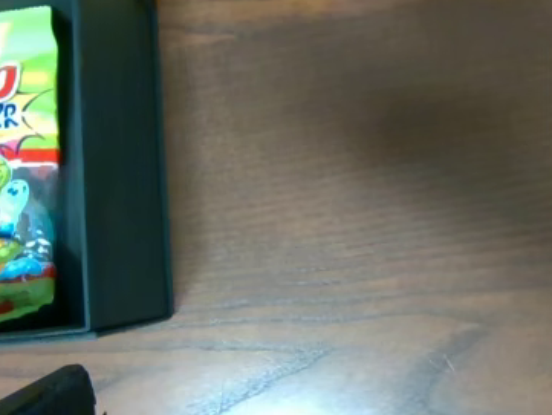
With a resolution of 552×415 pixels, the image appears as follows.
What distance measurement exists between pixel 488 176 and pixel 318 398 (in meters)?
0.15

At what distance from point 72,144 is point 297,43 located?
14.0 centimetres

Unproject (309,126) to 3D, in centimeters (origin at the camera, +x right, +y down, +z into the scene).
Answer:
(1.9, -4.5, 27.7)

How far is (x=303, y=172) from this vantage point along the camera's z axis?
0.27 metres

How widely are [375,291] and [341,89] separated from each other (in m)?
0.11

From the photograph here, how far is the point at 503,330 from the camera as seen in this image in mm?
243

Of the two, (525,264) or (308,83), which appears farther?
(308,83)

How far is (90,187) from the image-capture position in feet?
0.69

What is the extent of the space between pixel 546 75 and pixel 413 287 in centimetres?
13.6

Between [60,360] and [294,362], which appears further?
[60,360]

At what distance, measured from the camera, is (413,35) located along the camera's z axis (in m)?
0.27

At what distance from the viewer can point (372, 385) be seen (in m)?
0.25

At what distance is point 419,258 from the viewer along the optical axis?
25.6 cm

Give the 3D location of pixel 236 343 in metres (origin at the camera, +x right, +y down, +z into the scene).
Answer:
(-0.021, 0.073, 0.267)

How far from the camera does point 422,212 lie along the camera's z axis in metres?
0.26

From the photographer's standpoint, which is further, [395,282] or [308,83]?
[308,83]

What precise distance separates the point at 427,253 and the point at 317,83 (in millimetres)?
112

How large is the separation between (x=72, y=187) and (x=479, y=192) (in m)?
0.22

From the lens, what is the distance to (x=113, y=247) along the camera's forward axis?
22.3cm

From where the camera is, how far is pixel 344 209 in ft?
0.88

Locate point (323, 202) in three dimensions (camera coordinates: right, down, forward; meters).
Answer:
(0.026, -0.002, 0.269)
